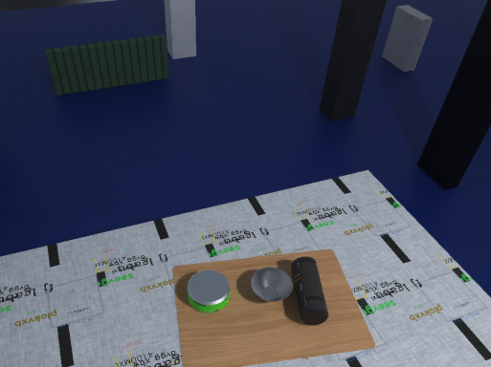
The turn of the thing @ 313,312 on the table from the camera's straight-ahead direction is 7 deg.
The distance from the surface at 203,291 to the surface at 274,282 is 15.2 cm.
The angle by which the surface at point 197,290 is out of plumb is 90 deg.
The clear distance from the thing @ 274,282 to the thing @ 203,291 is 4.1 cm.
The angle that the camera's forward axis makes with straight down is 50 deg.
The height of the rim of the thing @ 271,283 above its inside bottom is 3.2 cm.
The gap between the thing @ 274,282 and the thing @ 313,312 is 0.6 cm.
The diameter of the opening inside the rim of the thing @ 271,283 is 8.0 cm.
